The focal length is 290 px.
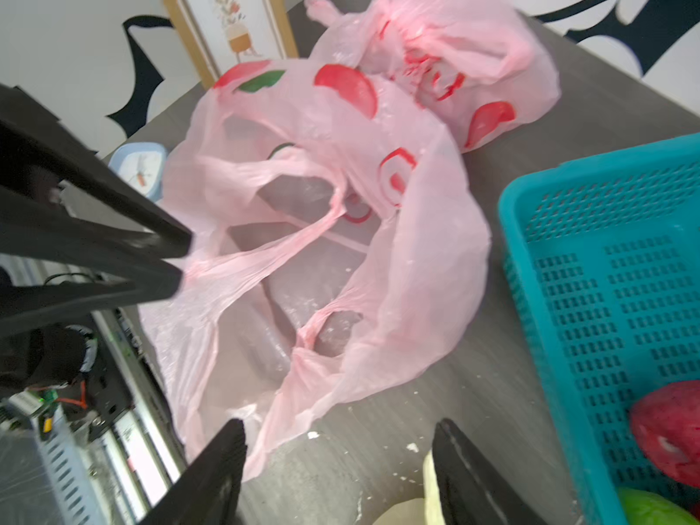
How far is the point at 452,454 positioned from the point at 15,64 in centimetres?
63.1

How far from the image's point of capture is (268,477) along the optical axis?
1.027 feet

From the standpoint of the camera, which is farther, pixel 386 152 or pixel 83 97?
pixel 83 97

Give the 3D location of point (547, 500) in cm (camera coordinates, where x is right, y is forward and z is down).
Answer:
(18.4, 27.6, 20.8)

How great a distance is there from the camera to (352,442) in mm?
312

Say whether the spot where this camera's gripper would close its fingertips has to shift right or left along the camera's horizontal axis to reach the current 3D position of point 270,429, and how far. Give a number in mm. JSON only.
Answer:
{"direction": "left", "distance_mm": 52}

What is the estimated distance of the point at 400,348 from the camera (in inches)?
7.37

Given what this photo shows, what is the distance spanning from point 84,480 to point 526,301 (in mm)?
492

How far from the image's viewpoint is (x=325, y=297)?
1.180ft

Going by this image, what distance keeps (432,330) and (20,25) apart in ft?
1.96

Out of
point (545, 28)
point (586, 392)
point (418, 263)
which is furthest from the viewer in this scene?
point (545, 28)

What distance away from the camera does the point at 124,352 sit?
365 mm

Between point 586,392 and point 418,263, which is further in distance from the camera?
point 586,392

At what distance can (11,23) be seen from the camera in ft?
1.18

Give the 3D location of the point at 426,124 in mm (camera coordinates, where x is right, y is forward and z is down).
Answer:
(58, 228, -99)

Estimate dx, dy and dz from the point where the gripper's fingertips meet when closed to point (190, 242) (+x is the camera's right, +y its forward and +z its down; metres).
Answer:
(-0.078, 0.048, -0.060)

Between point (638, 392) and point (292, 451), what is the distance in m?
0.35

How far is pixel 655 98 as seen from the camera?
15.17 inches

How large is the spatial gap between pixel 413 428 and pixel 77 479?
0.38 meters

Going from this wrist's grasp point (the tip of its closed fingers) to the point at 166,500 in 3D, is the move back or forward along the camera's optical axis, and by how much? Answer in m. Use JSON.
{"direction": "back", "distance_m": 0.040}

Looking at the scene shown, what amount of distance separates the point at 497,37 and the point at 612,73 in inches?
11.28

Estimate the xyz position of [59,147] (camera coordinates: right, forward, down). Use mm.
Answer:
(-116, 116, -43)

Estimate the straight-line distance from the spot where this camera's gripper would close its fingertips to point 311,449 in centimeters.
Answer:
26.3

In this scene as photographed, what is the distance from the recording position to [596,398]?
0.29 m

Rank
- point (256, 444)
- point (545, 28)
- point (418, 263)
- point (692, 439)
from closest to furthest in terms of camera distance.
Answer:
point (256, 444), point (418, 263), point (692, 439), point (545, 28)

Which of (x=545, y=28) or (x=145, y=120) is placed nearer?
(x=545, y=28)

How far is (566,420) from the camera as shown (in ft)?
0.68
